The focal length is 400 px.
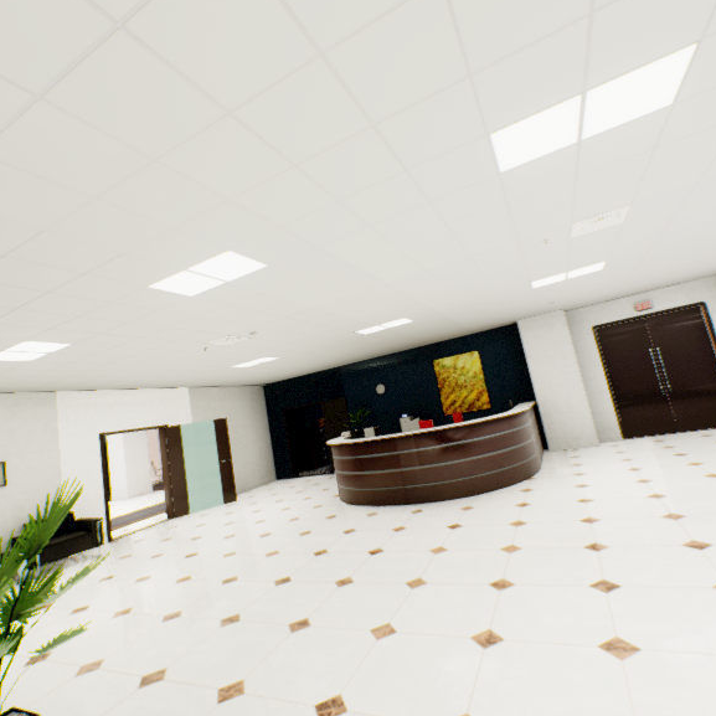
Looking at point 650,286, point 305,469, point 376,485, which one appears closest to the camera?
point 376,485

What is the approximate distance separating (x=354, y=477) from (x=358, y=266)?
4345mm

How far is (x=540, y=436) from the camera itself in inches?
358

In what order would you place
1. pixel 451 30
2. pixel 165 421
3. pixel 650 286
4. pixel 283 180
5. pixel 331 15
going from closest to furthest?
pixel 331 15 → pixel 451 30 → pixel 283 180 → pixel 650 286 → pixel 165 421

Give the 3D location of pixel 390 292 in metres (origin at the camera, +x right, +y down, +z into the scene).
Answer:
(0.42, -0.84, 5.04)

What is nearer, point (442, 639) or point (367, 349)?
point (442, 639)

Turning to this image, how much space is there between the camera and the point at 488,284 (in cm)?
553

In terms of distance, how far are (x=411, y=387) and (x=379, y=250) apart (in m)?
7.35

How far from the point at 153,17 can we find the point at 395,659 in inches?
136

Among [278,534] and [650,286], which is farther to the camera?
[650,286]

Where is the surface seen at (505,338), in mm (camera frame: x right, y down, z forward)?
(3613, -491, 9615)

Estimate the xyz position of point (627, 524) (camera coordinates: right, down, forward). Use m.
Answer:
(2.72, 1.68, 3.99)

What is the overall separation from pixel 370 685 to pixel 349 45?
329cm

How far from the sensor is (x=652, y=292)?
832cm

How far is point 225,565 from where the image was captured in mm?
5143

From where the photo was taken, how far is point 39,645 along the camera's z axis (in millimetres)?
3822

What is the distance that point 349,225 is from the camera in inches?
120

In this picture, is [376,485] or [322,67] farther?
[376,485]

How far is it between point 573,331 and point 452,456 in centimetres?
484

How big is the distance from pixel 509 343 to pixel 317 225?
775 centimetres

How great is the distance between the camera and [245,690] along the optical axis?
2.57 metres

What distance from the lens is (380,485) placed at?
6.67m

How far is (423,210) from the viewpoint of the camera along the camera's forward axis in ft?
9.91
